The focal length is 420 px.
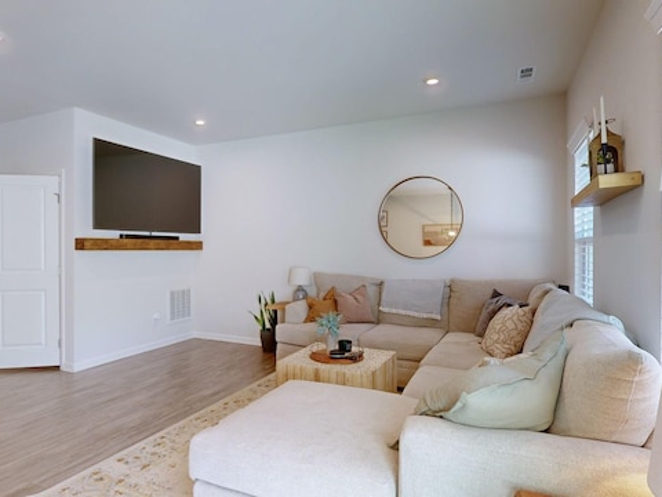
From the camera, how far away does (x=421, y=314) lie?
13.4ft

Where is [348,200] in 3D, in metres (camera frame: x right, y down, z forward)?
(0.18, -0.54, 4.77)

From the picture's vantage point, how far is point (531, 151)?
4107 mm

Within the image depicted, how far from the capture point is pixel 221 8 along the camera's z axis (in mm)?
2397

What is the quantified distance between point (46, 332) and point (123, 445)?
7.34 feet

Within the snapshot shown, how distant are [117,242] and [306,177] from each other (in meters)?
2.18

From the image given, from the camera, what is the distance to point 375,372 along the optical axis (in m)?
2.70

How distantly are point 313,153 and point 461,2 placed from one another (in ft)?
8.80

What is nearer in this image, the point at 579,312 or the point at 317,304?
the point at 579,312

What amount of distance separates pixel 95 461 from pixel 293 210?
3.32 meters

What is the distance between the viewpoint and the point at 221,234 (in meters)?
5.40

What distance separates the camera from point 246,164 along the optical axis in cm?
526

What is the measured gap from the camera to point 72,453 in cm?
238

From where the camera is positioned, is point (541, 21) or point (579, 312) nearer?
point (579, 312)

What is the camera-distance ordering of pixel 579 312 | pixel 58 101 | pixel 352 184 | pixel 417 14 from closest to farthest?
pixel 579 312 < pixel 417 14 < pixel 58 101 < pixel 352 184

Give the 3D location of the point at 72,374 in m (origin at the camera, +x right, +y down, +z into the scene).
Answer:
(-2.46, 1.20, 3.85)

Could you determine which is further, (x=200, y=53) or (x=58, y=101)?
(x=58, y=101)

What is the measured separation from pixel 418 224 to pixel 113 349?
138 inches

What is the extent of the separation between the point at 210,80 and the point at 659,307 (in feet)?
10.7

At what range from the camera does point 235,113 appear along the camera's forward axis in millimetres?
4256

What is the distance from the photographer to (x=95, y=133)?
4158 millimetres

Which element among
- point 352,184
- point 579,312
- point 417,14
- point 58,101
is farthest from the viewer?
point 352,184

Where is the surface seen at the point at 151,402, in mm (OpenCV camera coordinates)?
(-1404, 1195, 3196)
